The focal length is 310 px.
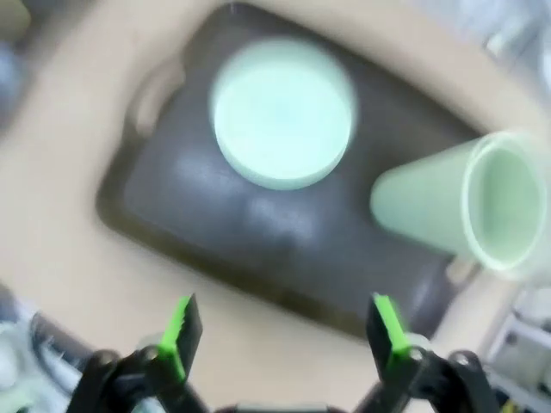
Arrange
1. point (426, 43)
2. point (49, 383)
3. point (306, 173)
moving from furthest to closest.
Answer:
point (49, 383)
point (426, 43)
point (306, 173)

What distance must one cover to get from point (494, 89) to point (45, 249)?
1.933 ft

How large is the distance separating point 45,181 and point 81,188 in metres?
0.05

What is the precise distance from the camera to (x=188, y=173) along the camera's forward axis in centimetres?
29.0

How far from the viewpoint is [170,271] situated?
0.29m

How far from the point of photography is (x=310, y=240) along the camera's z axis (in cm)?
30.8

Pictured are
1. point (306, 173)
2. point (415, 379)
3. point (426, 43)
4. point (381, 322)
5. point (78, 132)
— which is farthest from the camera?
point (426, 43)

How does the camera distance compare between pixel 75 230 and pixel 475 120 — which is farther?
pixel 475 120

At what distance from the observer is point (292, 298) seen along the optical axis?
0.30 meters

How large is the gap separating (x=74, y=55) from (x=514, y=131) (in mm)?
563

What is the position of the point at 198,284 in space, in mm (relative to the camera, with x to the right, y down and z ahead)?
(-81, 70, 300)

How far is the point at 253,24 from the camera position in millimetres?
288

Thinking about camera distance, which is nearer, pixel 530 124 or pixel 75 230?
pixel 75 230

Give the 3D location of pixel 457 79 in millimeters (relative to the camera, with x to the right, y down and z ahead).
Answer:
(221, -167, 319)

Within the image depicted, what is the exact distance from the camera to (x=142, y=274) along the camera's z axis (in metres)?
0.29

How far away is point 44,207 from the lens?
0.899 ft

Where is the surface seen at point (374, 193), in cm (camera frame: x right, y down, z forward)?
(9.5, -2.1, 30.1)

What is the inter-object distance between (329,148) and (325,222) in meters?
0.08

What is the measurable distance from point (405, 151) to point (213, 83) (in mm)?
212

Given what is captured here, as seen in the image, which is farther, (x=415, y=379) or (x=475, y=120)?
(x=475, y=120)

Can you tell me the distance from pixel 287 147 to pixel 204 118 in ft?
0.31

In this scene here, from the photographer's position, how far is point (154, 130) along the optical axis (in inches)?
11.14

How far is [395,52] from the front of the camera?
0.31 metres
